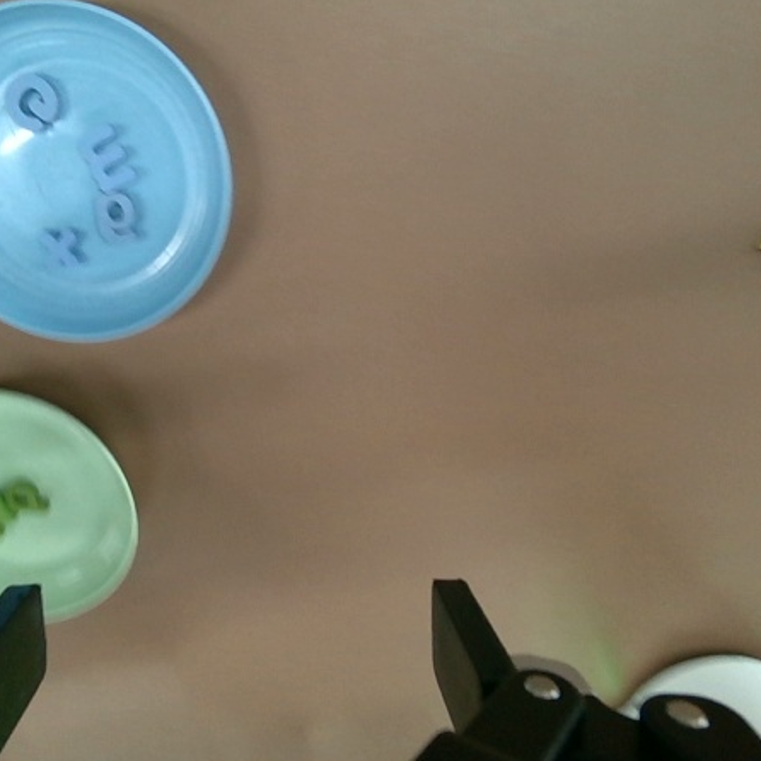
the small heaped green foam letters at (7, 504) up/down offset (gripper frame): down 0.088 m
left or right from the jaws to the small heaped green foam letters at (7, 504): left
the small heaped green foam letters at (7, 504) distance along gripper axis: 0.316 m
